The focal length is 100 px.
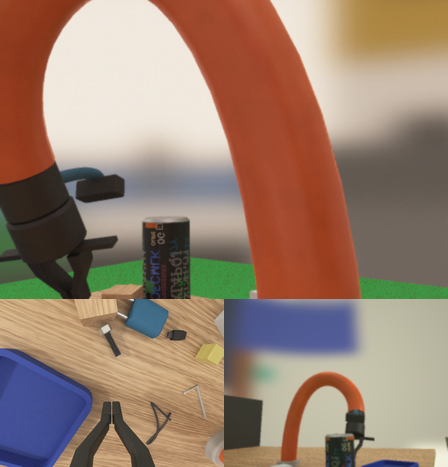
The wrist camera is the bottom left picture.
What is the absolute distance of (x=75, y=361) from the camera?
0.468 ft

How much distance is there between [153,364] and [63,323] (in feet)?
0.446

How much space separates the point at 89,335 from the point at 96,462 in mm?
229

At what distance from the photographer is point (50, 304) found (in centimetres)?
12.0

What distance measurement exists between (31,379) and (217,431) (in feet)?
1.206

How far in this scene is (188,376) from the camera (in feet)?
0.576

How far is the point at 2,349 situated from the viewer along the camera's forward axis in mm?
112

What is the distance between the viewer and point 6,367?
130 millimetres

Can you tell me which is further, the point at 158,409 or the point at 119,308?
the point at 158,409

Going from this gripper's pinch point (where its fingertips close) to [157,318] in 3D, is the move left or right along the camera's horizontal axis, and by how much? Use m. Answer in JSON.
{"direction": "right", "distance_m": 0.054}

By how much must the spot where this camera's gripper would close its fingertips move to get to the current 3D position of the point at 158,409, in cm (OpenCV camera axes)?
(8.2, 1.8, 6.3)

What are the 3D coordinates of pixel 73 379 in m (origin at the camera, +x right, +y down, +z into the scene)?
(-0.055, -0.005, 0.150)

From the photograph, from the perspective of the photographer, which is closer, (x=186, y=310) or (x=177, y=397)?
(x=186, y=310)

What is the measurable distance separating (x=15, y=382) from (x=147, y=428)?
221mm

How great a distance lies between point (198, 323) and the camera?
15.1 centimetres

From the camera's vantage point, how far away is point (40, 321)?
0.405ft

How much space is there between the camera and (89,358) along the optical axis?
144 mm

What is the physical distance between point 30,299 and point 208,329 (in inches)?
9.48

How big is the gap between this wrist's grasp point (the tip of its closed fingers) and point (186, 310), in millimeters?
167

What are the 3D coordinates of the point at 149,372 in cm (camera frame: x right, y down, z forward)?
(5.8, -1.6, 16.3)

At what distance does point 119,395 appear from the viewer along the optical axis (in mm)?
168

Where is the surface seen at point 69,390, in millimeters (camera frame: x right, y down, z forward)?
(-62, 11, 150)

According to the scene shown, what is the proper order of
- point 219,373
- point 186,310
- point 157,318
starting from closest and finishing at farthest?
point 157,318, point 186,310, point 219,373

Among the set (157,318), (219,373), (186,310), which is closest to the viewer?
(157,318)

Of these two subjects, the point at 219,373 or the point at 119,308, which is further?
the point at 219,373
